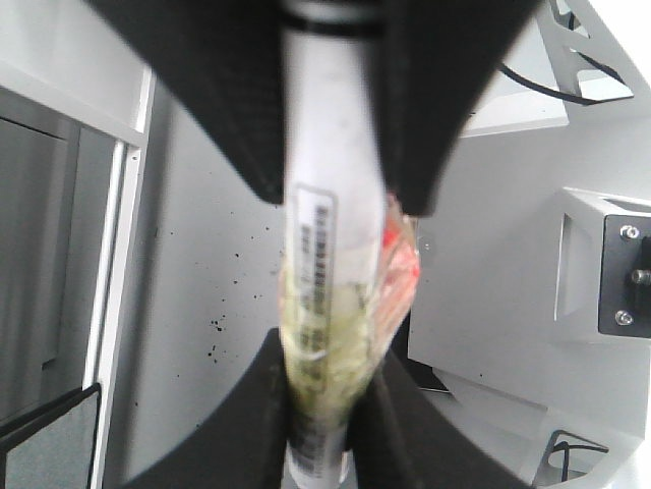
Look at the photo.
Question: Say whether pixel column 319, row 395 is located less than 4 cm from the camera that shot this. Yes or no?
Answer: No

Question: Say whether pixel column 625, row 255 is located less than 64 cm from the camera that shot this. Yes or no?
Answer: Yes

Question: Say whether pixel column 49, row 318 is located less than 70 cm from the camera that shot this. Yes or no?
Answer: No

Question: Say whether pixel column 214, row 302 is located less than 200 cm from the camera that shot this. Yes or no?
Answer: Yes

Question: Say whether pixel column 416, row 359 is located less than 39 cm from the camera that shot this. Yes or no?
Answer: No

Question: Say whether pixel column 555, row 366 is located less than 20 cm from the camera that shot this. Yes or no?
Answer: No

